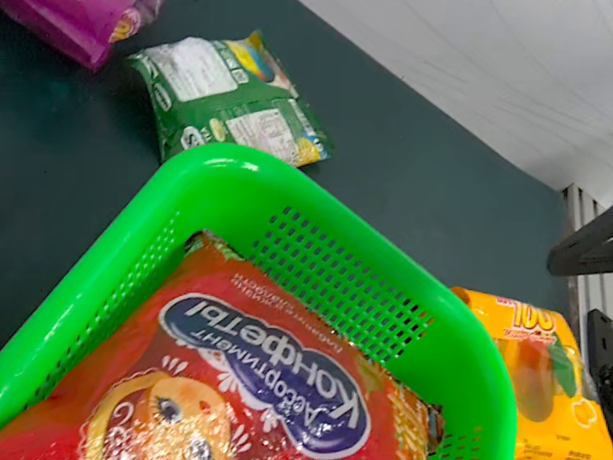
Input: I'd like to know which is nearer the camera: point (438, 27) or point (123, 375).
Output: point (123, 375)
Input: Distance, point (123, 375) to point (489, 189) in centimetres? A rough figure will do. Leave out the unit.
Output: 52
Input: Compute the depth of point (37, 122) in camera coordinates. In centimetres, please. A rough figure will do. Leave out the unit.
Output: 40
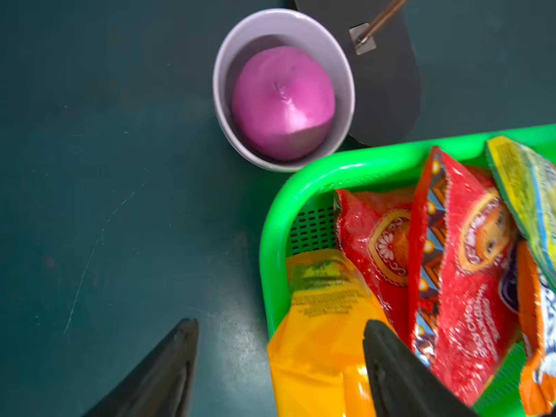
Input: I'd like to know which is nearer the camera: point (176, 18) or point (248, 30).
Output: point (248, 30)
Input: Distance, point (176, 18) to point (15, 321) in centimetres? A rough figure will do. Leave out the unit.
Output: 28
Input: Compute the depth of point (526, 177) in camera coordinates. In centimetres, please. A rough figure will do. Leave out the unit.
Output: 18
